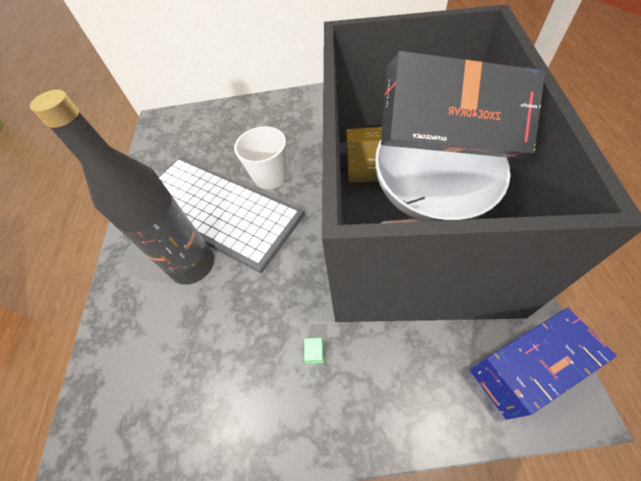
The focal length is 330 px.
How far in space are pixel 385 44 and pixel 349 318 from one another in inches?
16.17

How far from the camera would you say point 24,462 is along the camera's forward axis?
1.131 m

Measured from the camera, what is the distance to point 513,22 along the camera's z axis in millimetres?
438

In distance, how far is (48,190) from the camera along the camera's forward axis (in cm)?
184.9

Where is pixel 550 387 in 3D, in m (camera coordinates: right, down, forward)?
(0.238, 0.152, 0.340)

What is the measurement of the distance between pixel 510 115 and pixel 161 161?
627mm

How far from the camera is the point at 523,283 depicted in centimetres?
35.2

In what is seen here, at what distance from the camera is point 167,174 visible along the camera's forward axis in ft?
2.083

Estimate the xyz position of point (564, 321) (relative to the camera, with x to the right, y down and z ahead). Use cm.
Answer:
(27.7, 9.2, 37.4)

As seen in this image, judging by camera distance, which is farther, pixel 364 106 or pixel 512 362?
pixel 364 106

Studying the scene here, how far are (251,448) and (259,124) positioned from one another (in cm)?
59.8

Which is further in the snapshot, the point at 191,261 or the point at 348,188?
the point at 348,188

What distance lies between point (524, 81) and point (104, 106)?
8.676ft

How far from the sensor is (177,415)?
420 millimetres

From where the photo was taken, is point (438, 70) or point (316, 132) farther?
point (316, 132)

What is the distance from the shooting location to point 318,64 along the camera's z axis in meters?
0.743

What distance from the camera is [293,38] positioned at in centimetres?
69.0
